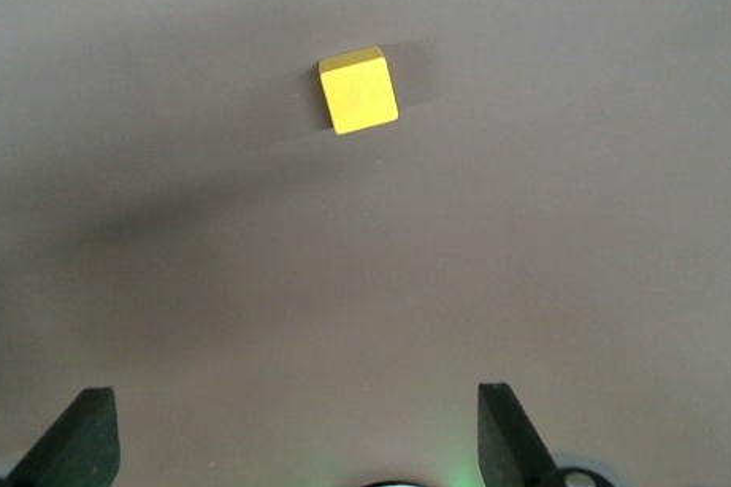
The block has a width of 2.0 inches.
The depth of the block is 18.4 inches.
